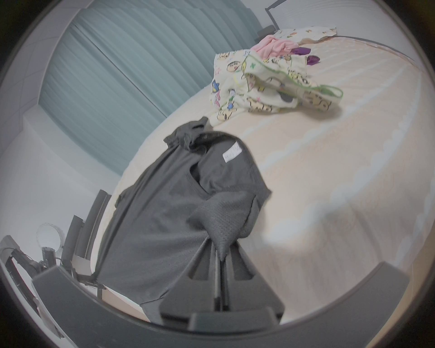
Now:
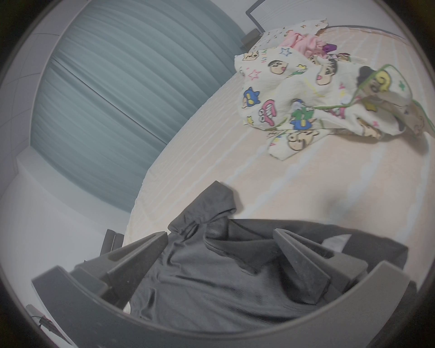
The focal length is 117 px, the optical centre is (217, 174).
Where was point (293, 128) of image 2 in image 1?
[227, 107]
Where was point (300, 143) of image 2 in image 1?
[223, 116]
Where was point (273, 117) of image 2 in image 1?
[218, 101]
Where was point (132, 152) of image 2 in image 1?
[134, 120]
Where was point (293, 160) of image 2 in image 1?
[217, 126]
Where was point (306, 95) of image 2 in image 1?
[234, 86]
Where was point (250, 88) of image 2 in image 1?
[214, 80]
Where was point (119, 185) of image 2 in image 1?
[117, 149]
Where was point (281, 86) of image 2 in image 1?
[226, 80]
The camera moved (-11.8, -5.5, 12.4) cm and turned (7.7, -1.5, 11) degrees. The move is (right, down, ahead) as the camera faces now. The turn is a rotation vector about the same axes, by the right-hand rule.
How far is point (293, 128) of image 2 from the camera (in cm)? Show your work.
In image 1: (227, 107)
Lens distortion: too large to triangulate
Estimated depth ~ 15.8 cm
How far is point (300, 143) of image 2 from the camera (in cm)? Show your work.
In image 1: (223, 116)
Lens distortion: too large to triangulate
Estimated depth ~ 14.1 cm
